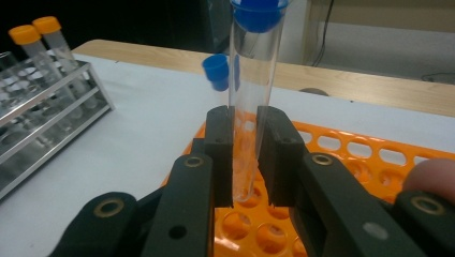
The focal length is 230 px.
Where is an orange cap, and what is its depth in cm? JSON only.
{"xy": [24, 34], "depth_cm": 22.0}
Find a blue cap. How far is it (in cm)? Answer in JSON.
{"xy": [215, 66], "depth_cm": 14.1}
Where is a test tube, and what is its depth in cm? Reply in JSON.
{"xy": [46, 24], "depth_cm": 23.6}
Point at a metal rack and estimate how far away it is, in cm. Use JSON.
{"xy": [13, 175], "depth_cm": 23.8}
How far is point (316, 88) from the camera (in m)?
0.35
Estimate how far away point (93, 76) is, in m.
0.29
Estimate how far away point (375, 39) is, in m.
1.78
